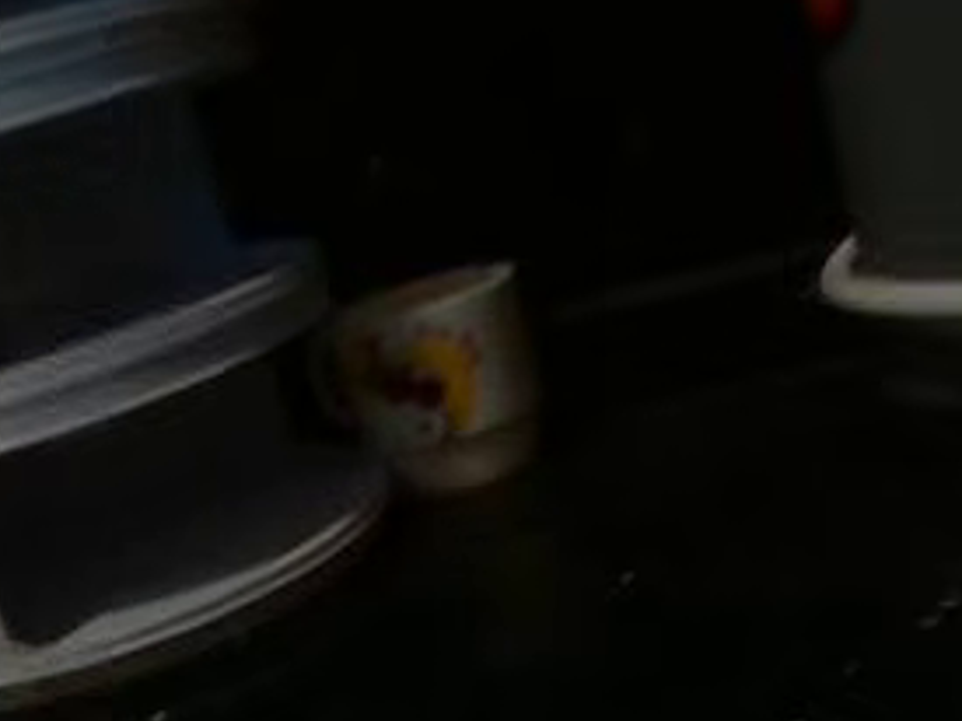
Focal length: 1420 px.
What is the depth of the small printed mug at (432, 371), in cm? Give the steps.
True size: about 8.7 cm
Opposite edges: (412, 283), (460, 488)
Size in the image = sqrt((460 - 412)^2 + (488 - 283)^2) = 211 px
Depth = focal length * true size / size in the image = 1420 * 8.7 / 211 = 58.5 cm
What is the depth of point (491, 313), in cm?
58.1
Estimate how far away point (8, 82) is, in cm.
47.4
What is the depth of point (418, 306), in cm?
58.5
